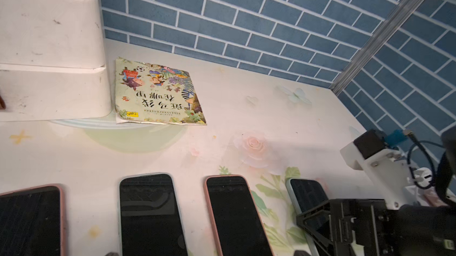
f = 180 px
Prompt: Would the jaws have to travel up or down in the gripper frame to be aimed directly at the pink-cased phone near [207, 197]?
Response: down

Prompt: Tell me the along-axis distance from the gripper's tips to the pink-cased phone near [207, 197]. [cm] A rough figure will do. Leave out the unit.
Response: 15

